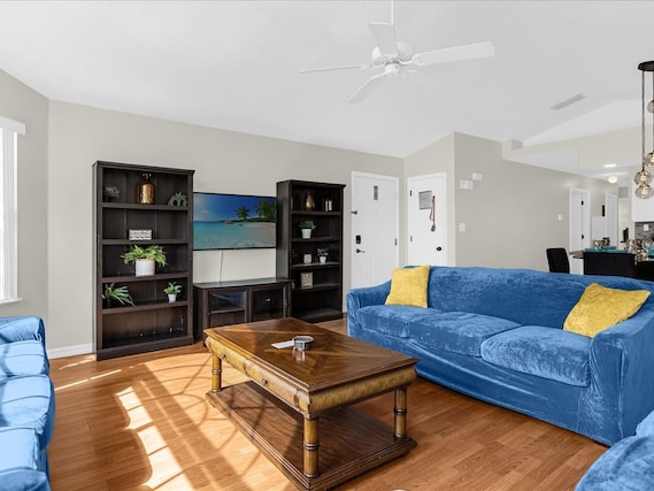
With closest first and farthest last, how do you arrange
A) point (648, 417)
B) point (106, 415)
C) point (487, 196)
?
1. point (648, 417)
2. point (106, 415)
3. point (487, 196)

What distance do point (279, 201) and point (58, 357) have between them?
113 inches

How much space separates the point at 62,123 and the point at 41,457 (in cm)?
341

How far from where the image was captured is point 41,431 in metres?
1.55

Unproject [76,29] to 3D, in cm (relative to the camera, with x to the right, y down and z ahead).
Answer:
(-186, -160, 301)

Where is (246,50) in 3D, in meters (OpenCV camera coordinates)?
(-0.69, -1.68, 3.52)

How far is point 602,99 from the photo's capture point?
559 centimetres

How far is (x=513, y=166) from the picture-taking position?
682cm

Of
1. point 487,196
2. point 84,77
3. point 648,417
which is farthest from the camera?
point 487,196

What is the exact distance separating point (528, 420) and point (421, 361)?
84 cm

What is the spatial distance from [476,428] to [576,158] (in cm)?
583

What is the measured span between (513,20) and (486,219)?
3317 millimetres

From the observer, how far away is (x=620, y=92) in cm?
529

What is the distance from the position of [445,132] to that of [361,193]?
57.6 inches

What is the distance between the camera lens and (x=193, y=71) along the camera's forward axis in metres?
3.71

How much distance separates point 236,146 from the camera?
4935mm

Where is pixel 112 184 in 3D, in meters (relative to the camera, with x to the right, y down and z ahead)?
(-2.16, -0.61, 4.08)

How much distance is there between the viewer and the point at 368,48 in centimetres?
370

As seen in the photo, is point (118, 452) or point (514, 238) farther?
point (514, 238)

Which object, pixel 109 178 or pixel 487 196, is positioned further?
pixel 487 196

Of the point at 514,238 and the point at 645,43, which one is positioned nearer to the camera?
the point at 645,43

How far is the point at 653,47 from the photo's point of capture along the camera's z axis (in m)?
4.06

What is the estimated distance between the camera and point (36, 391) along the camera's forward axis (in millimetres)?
1833
